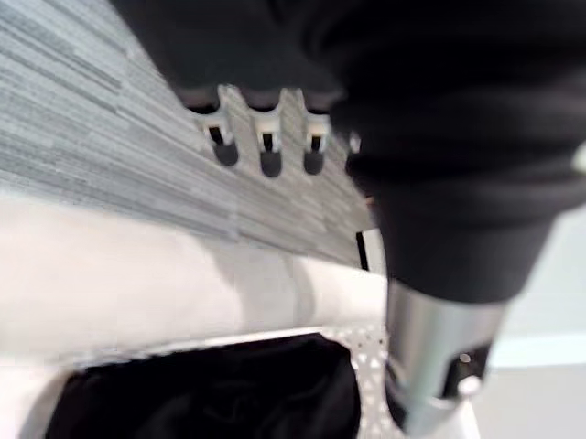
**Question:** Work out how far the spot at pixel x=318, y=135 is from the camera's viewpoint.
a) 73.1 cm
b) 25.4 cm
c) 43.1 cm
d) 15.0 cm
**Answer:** d

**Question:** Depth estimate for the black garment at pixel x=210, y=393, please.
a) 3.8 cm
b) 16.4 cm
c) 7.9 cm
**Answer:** c

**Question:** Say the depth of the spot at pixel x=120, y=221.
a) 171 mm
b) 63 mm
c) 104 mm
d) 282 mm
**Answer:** b

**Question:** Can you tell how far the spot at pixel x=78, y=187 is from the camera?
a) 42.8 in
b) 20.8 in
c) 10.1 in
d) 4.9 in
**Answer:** b

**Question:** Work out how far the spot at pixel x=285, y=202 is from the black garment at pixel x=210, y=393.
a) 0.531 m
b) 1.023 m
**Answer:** b

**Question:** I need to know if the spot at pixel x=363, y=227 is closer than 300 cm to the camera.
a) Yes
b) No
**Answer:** a

